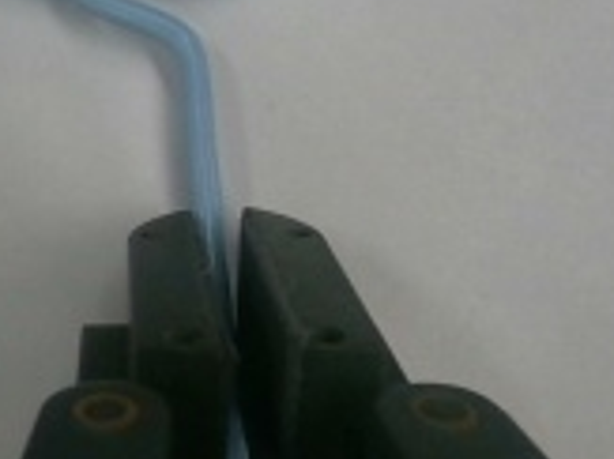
Q: Depth reading at the surface at (x=431, y=302)?
A) 11.6 cm
B) 34.9 cm
C) 16.7 cm
D) 24.2 cm
A: A) 11.6 cm
Q: What's the z-distance of the surface at (x=235, y=148) from the camera?
A) 11.5 cm
B) 23.8 cm
C) 49.5 cm
A: A) 11.5 cm
Q: Which object lies further away from the lens, the surface at (x=465, y=340) or the surface at (x=137, y=344)?
A) the surface at (x=465, y=340)
B) the surface at (x=137, y=344)
A: A) the surface at (x=465, y=340)
Q: Checking: how far is the surface at (x=160, y=419) from my camera right now?
A) 54.0 cm
B) 6.6 cm
C) 26.7 cm
D) 13.3 cm
A: B) 6.6 cm
Q: How far is the surface at (x=96, y=340) from where the picture was taken?
A) 4.1 cm
B) 8.5 cm
A: B) 8.5 cm
Q: For this image, determine the depth of the surface at (x=450, y=189).
A) 25.8 cm
B) 17.5 cm
C) 11.8 cm
A: C) 11.8 cm
Q: Determine the distance from the surface at (x=465, y=340) to the surface at (x=96, y=340).
A) 12.6 cm
B) 8.2 cm
C) 5.3 cm
D) 19.6 cm
A: C) 5.3 cm
Q: how far the surface at (x=450, y=189) from the surface at (x=235, y=148)
A) 3.0 cm
B) 1.6 cm
C) 0.8 cm
A: A) 3.0 cm
